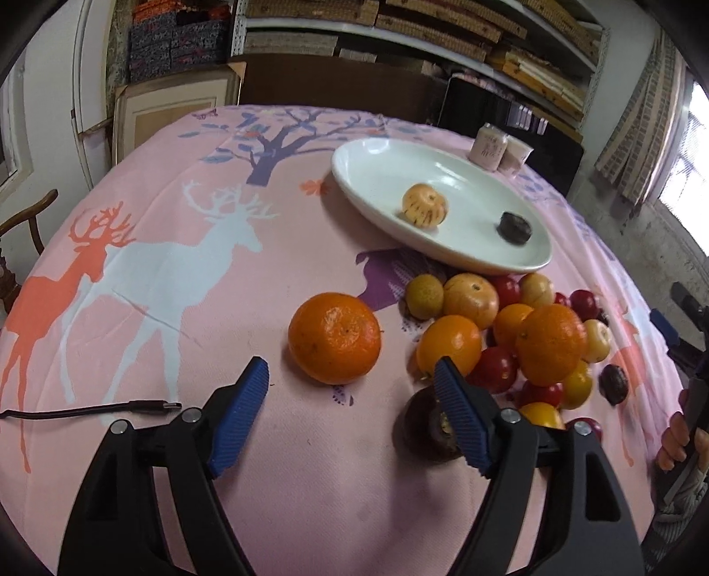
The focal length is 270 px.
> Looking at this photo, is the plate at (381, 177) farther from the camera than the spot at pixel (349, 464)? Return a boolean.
True
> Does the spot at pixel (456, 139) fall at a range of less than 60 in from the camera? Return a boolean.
True
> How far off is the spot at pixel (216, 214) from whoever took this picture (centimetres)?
20.8 cm.
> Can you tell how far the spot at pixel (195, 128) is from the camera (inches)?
14.1 in.
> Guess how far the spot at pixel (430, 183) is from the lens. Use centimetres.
31.8 cm.
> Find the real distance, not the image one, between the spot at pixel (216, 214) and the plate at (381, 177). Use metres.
0.186 m.
